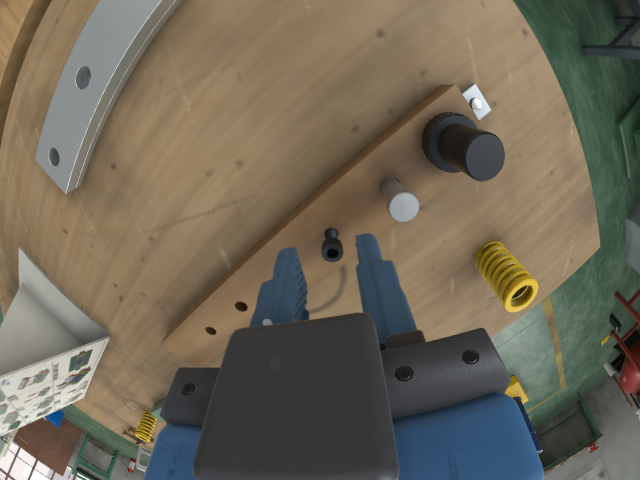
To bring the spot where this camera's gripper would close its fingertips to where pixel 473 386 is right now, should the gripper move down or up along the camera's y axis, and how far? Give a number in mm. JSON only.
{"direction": "down", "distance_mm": 22}

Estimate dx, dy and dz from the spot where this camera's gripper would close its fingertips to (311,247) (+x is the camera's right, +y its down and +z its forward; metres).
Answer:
(-0.012, -0.007, 0.035)

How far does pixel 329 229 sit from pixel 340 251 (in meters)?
0.03

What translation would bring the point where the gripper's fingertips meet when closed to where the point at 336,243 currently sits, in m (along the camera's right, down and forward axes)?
(0.004, -0.010, 0.006)

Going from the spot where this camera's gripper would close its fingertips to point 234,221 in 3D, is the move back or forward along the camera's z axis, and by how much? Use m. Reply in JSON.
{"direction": "forward", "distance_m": 0.052}

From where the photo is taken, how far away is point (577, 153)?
0.558 feet

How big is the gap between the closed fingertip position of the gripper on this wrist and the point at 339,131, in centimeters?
8.7

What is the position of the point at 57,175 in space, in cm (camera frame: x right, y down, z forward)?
(-23.1, -5.7, 16.3)

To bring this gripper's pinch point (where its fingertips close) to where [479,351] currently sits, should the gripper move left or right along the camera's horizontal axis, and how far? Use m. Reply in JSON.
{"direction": "right", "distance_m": 0.035}

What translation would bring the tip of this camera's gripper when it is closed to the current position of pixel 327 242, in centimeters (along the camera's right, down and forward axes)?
(-0.1, -1.1, 0.7)

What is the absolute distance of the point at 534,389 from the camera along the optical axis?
80.97 inches

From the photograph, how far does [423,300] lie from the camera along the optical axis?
0.25m

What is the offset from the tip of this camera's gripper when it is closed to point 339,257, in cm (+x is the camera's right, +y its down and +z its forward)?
(0.6, -0.2, 0.9)

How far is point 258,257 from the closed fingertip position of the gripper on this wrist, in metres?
0.06

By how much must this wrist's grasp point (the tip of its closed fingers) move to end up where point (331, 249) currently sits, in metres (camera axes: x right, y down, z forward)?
(0.001, -0.007, 0.012)

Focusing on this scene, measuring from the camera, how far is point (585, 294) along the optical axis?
140.4 cm

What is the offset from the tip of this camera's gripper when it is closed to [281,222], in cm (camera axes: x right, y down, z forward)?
(-3.4, -2.5, 4.3)

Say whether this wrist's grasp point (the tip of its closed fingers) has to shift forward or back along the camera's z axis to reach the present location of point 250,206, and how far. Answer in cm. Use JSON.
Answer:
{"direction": "forward", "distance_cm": 4.6}
